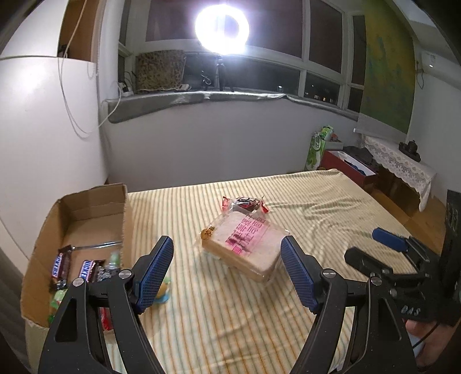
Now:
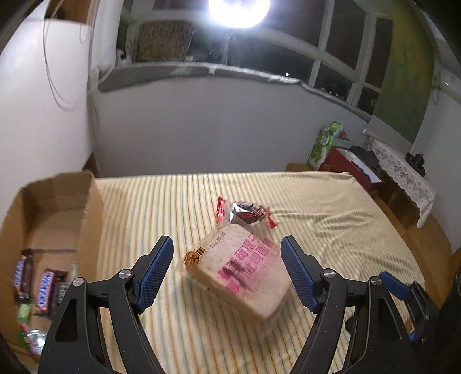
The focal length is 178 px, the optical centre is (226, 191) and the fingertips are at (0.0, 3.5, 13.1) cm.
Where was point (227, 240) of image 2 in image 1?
[231, 221]
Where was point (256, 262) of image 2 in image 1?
[252, 232]
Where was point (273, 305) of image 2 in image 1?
[269, 261]
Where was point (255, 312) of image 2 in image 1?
[255, 267]
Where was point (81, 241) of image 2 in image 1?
[124, 235]
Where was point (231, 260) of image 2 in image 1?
[234, 232]
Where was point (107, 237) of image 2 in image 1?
[138, 233]
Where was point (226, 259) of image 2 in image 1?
[231, 232]
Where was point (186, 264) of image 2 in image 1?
[202, 238]
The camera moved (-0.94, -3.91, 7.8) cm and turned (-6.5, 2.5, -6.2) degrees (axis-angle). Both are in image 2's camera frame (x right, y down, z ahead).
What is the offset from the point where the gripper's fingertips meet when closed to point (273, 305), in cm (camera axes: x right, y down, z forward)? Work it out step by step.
Match in image 1: (269, 261)
Lens distortion: too large to triangulate
Depth by eye ≈ 14.0 cm
Right of the camera ≈ 4.5 cm
Down from the camera ≈ 10.8 cm
Offset = (right, down, depth) − fingertips = (4.5, 10.8, 14.0) − (0.0, 3.5, 13.1) = (4.5, 7.3, 0.9) cm
Between the fingers? no
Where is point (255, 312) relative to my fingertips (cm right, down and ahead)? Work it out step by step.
Match in image 1: (255, 267)
Lens distortion: too large to triangulate
Depth by eye ≈ 13.4 cm
Right of the camera ≈ 2.7 cm
Down from the camera ≈ 11.1 cm
Offset = (right, down, depth) − fingertips = (2.7, 11.1, 13.4) − (0.0, 3.5, 13.1) = (2.7, 7.6, 0.3) cm
Between the fingers? no
